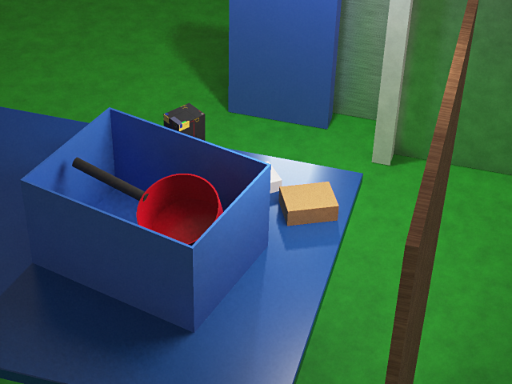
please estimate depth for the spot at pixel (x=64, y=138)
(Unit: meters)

2.56 metres

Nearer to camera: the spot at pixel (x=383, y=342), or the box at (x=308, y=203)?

The box at (x=308, y=203)

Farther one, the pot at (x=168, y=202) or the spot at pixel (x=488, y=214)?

The spot at pixel (x=488, y=214)

